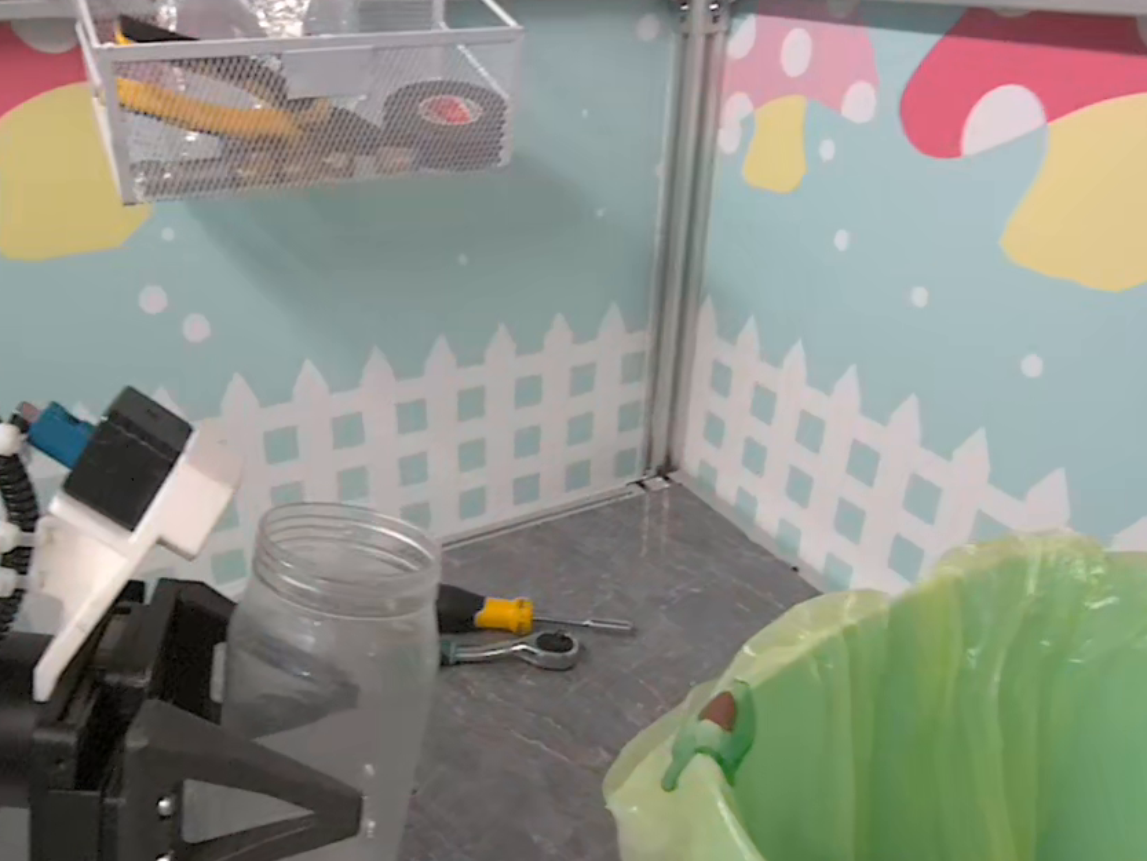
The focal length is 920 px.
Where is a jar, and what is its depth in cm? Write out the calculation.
Position in the image: (329, 644)
Edge pixels: (221, 694), (423, 726)
Span in pixels = √((423 - 221)² + (726 - 694)²) = 205 px
Physical span ≈ 7.0 cm
Depth = focal length × physical span / span in pixels = 920 × 7.0 / 205 = 31.4 cm
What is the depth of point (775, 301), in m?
0.800
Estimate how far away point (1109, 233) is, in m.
0.548
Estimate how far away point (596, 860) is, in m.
0.547
